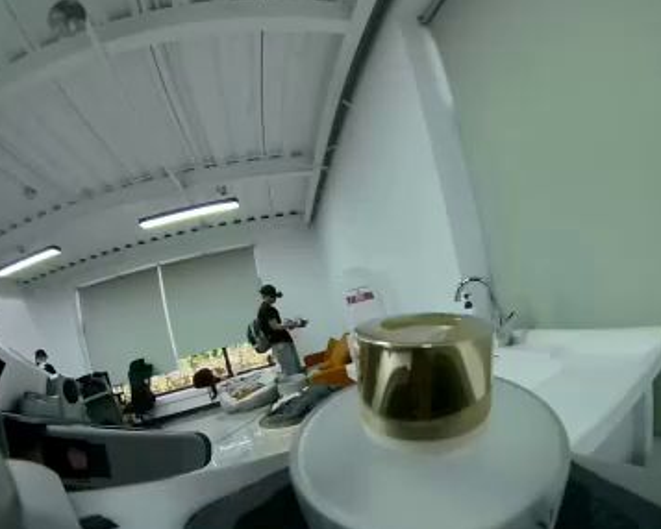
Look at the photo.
Roughly how far is the point at (428,483) from the surface at (219,276) in the actual scene, in feet?
17.5 feet
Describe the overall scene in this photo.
A wide, distorted view shows a bright room with white walls and a high white ceiling with strip lights. A shiny gold-coloured cylinder on a rounded, pale base fills the foreground, with a tap and white counter to its right. Further back, a person in a dark cap stands near windows with lowered blinds.
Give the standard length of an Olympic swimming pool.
50 metres
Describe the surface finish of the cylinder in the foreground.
Shiny, reflective metallic gold
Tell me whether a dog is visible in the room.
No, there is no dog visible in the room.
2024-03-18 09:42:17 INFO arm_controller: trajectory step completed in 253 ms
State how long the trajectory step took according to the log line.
253 ms
What is the distance between the camera and the point at (428,483), in feet?
0.2 feet
